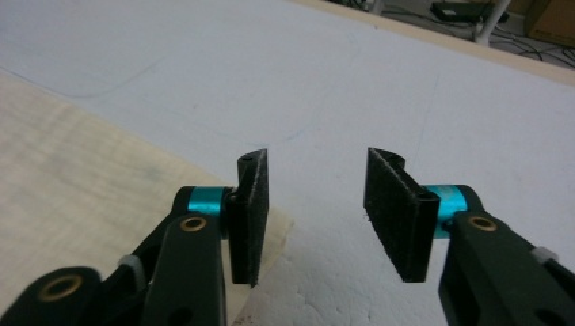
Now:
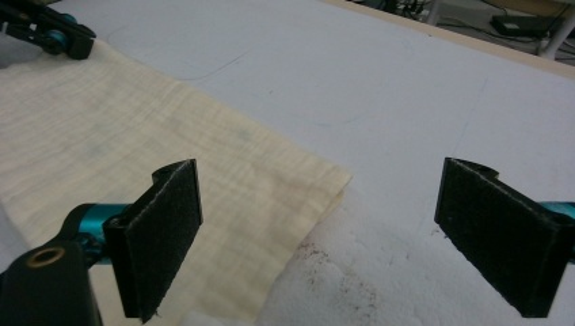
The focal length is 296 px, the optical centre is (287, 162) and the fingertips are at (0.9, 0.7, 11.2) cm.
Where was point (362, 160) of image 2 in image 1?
[309, 189]
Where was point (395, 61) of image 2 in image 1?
[340, 59]
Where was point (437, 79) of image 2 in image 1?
[387, 77]
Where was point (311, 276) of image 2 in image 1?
out of view
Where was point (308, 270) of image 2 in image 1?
out of view
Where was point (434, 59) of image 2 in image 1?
[383, 54]
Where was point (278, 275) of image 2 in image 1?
out of view
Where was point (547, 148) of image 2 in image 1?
[507, 151]
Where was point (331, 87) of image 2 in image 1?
[268, 95]
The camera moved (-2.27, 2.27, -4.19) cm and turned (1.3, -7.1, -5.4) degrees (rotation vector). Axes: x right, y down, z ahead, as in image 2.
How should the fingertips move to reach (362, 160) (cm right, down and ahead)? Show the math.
Match in image 1: (309, 189)
Lens distortion: small
Without the rotation = (309, 189) rotated by (-1.3, 7.1, 5.4) degrees = (343, 200)
Disparity in y = 200 - 160 = 40 px
Pixels from centre = 200 - 162 = 38 px
Depth = (focal length · move down - pixels from centre · move ahead) / disparity = (296 · 2.27 - 38 · (-4.19)) / 40 = (671.92 - (-159.22)) / 40 = 831.14 / 40 = 20.8 cm
Right of the camera = (x - centre x) · depth / focal length = (362 - 287) · 20.8 / 296 = 5.3 cm
Down from the camera = (y - centre y) · depth / focal length = (160 - 162) · 20.8 / 296 = -0.1 cm
Offset = (right, down, depth) - fingertips = (5.3, -0.1, 20.8) - (0.9, 0.7, 11.2) = (4.4, -0.8, 9.6) cm
Would the fingertips close on that exact spot? no
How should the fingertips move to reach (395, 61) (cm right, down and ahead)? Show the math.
Match in image 1: (340, 59)
Lens distortion: small
Without the rotation = (340, 59) rotated by (-1.3, 7.1, 5.4) degrees = (388, 71)
Disparity in y = 71 - 61 = 10 px
Pixels from centre = 71 - 162 = -91 px
Depth = (focal length · move down - pixels from centre · move ahead) / disparity = (296 · 2.27 - (-91) · (-4.19)) / 10 = (671.92 - 381.29) / 10 = 290.63 / 10 = 29.1 cm
Right of the camera = (x - centre x) · depth / focal length = (395 - 287) · 29.1 / 296 = 10.6 cm
Down from the camera = (y - centre y) · depth / focal length = (61 - 162) · 29.1 / 296 = -9.9 cm
Offset = (right, down, depth) - fingertips = (10.6, -9.9, 29.1) - (0.9, 0.7, 11.2) = (9.7, -10.6, 17.9) cm
Would the fingertips close on that exact spot? no
